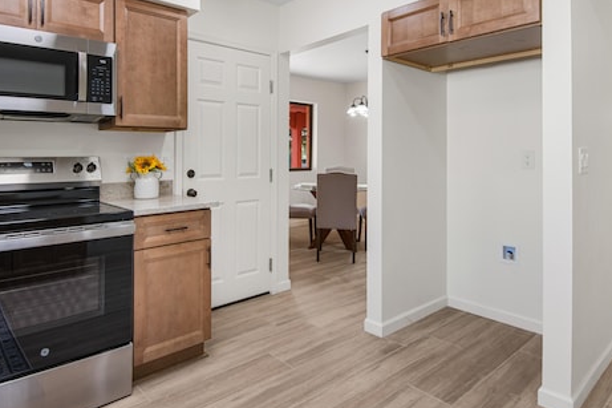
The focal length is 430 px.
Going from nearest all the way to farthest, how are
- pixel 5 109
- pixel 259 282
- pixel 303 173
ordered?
pixel 5 109 → pixel 259 282 → pixel 303 173

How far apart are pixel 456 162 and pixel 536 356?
142cm

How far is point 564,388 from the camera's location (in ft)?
7.01

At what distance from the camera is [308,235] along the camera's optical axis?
21.0 ft

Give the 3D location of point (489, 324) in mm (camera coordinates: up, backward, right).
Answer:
(-851, -3162, 1301)

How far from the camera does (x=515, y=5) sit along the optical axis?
2142 millimetres

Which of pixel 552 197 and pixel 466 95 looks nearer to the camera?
pixel 552 197

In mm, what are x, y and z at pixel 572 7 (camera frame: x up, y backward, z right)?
(928, -1998, 1255)

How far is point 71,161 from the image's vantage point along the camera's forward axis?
2.47 m

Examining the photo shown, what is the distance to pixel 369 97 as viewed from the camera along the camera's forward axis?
2.94 meters

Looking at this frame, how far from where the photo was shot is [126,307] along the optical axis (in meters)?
2.20

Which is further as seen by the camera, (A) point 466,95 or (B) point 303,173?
(B) point 303,173

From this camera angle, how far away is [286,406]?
2153 millimetres

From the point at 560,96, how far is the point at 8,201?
2.86 m

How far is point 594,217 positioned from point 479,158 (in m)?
1.00

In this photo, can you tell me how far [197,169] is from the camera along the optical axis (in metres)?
3.21

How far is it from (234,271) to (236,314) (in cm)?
36

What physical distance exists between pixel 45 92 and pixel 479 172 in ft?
9.46

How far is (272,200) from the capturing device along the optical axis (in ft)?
12.3

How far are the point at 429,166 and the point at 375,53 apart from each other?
958mm

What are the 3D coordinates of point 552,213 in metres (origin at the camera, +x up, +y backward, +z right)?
(-0.04, -2.12, 1.19)

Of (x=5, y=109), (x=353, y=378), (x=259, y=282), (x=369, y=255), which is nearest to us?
(x=5, y=109)

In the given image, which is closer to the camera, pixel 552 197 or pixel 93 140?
pixel 552 197
